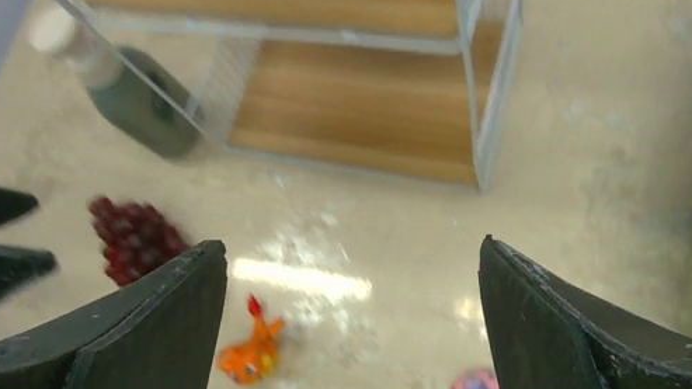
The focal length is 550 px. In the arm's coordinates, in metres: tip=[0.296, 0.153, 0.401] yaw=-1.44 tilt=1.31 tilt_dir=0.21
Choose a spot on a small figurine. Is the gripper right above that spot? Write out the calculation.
Small figurine: at (249, 361)
Going straight down, the gripper lands at: (473, 375)
Offset right in the image ≈ -0.190 m
Offset up in the image ≈ 0.011 m
Image right, in the arm's axes = (cos(yaw), sin(yaw)) = (cos(-1.44), sin(-1.44)) = (0.130, -0.991)
Image up, in the arm's axes = (-sin(yaw), cos(yaw)) = (0.991, 0.130)
Move = offset right · image right + offset up · image up = -0.190 · (0.130, -0.991) + 0.011 · (0.991, 0.130) = (-0.014, 0.190) m
Target = tip + move = (0.296, 0.153) + (-0.014, 0.190) = (0.282, 0.343) m
Length of the move = √((-0.014)² + 0.190²) = 0.191 m
Lined up (within 0.02 m)? 0.191 ≥ 0.02, so no
